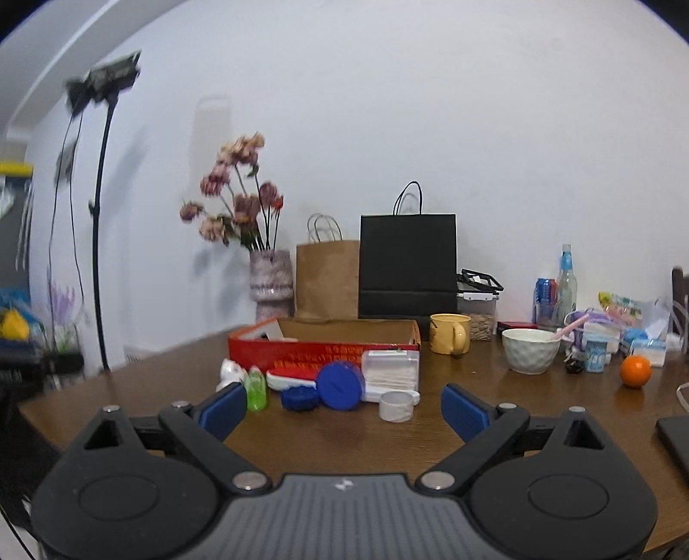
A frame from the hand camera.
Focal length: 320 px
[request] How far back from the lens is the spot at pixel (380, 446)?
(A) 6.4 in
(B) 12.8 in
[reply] (B)
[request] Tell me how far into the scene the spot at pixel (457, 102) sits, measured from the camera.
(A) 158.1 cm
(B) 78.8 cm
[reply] (B)
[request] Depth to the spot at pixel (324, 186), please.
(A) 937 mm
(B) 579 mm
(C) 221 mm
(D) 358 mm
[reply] (A)
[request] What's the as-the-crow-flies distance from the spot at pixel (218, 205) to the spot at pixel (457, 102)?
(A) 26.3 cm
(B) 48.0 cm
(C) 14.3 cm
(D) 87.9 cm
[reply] (D)
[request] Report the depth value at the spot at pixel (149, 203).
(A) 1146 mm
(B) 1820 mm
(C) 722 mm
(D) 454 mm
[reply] (A)
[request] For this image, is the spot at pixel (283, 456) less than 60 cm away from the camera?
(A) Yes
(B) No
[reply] (A)
